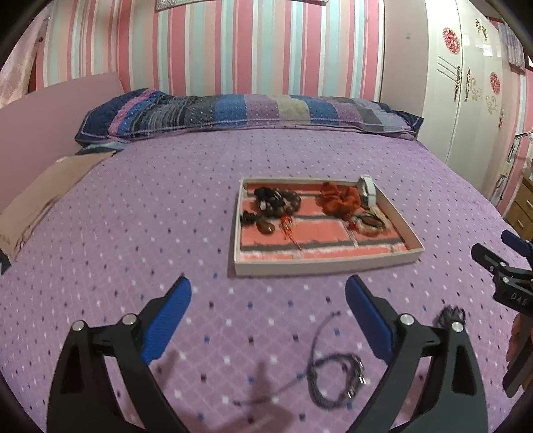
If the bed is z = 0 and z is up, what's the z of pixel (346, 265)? 0.7 inches
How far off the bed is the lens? 9.8 inches
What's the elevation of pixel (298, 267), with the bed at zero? 0.8 inches
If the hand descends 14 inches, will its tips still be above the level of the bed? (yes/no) no
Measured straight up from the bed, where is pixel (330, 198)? 0.9 inches
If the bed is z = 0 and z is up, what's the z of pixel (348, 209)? 0.8 inches
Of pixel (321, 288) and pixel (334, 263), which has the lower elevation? pixel (321, 288)
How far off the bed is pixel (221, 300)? 0.0 inches
